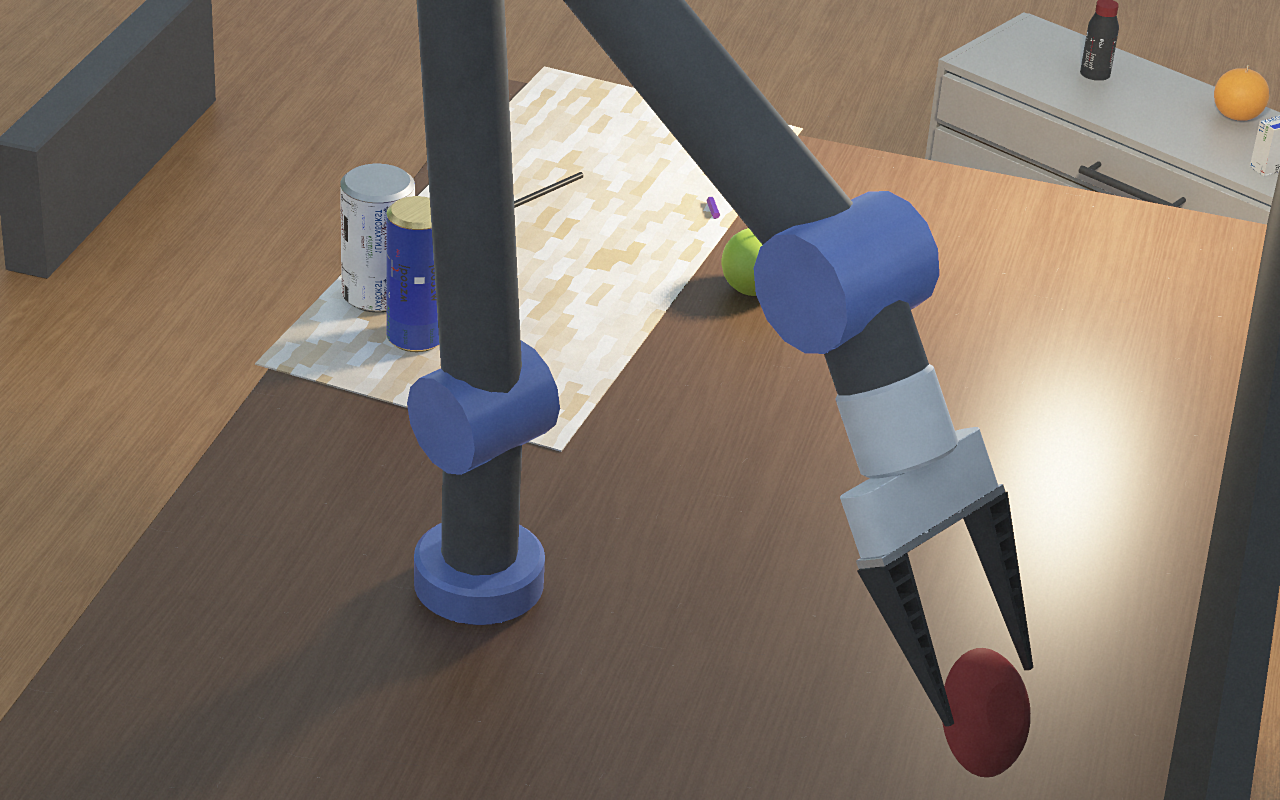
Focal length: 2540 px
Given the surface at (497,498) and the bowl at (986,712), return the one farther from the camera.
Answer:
surface at (497,498)
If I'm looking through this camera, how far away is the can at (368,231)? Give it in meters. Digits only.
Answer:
2.25
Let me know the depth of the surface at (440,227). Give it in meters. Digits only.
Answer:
1.80
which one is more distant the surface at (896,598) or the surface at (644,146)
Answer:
surface at (644,146)
